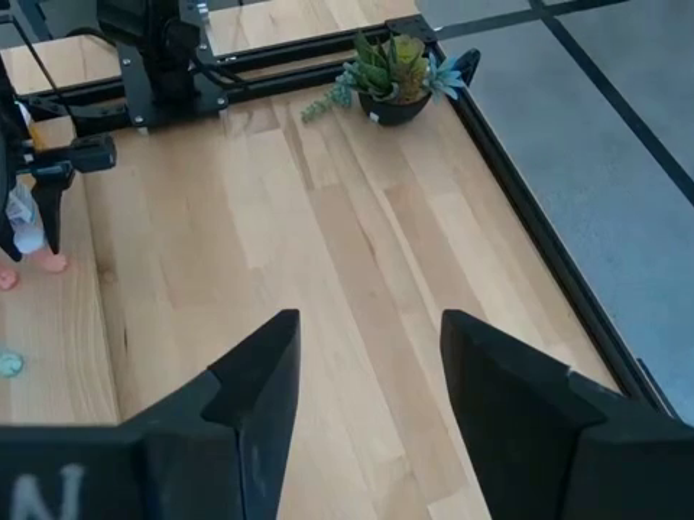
Q: Is pixel (236, 23) set back farther from the camera than pixel (220, 380)?
A: Yep
Q: In this picture, how far from the camera is pixel (463, 387)?
A: 0.093 meters, roughly.
Q: Nearer to camera: pixel (422, 496), or pixel (237, 205)?
A: Closer: pixel (422, 496)
Q: State how much farther from the camera pixel (545, 195) is than pixel (367, 87).
A: My estimate is 1.130 meters.
Q: Estimate, in the real 3D scene, the distance from pixel (463, 387) to pixel (220, 380).
A: Approximately 0.048 meters.
